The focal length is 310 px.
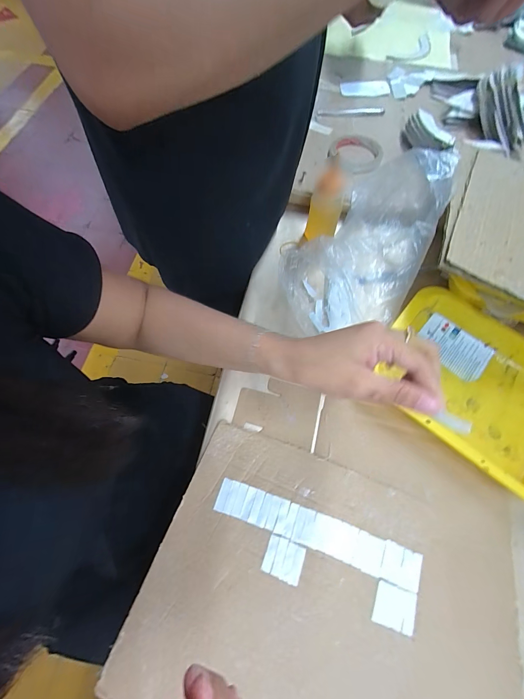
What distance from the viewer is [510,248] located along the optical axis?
1.287 feet

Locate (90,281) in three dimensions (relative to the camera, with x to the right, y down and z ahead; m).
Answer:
(-0.134, -0.053, 0.245)

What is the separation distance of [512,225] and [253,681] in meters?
0.60

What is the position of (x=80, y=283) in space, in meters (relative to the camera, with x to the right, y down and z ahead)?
(-0.135, -0.049, 0.233)

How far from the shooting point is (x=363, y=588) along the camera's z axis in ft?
1.11

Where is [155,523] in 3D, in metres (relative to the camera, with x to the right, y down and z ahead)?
(-0.157, 0.256, 0.463)

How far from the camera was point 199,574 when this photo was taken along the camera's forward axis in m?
0.34

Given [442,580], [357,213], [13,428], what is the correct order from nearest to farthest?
[13,428] < [442,580] < [357,213]

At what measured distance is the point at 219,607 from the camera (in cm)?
32.8

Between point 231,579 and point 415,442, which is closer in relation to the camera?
point 231,579

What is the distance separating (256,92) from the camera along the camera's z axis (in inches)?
11.01

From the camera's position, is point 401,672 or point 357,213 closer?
point 401,672

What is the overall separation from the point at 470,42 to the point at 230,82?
0.96 m

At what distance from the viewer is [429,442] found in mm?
399

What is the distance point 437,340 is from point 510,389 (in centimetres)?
11.5

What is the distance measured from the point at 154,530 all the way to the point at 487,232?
0.61 metres

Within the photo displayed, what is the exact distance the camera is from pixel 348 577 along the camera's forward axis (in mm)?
340

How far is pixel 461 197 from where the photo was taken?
421 millimetres

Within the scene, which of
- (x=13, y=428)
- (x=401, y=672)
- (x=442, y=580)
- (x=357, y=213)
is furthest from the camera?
(x=357, y=213)

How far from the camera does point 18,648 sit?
7.30 inches

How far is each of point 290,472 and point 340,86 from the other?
30.82 inches

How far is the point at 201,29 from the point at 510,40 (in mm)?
1022

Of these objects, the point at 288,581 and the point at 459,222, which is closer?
the point at 288,581
